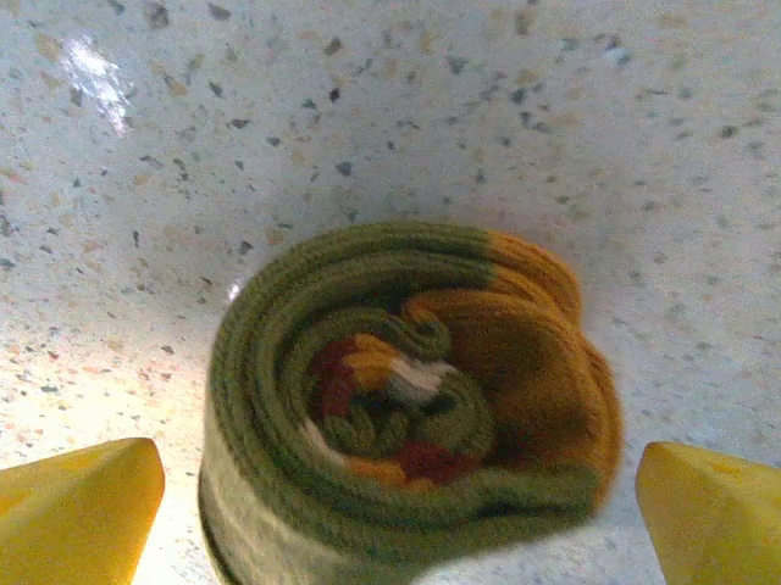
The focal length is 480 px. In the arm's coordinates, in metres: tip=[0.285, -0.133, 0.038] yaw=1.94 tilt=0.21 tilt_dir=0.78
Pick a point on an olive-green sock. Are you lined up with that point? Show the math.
Olive-green sock: at (403, 390)
Where the gripper would land: (387, 358)
Error right in the image ≈ 0.001 m
Error up in the image ≈ 0.020 m (measured parallel to the ground, though from here the point appears below the landing spot)
Image right, in the arm's axes = (cos(yaw), sin(yaw)) = (cos(1.94), sin(1.94)) = (-0.361, 0.933)
Image up, in the arm's axes = (-sin(yaw), cos(yaw)) = (-0.933, -0.361)
Move = error right × image right + error up × image up = 0.001 × (-0.361, 0.933) + 0.020 × (-0.933, -0.361) = (-0.019, -0.006) m
Target = tip + move = (0.285, -0.133) + (-0.019, -0.006) = (0.266, -0.139) m
Distance to move = √((-0.019)² + (-0.006)²) = 0.01992 m
Lined up (within 0.02 m)? 0.01992 < 0.02, so yes
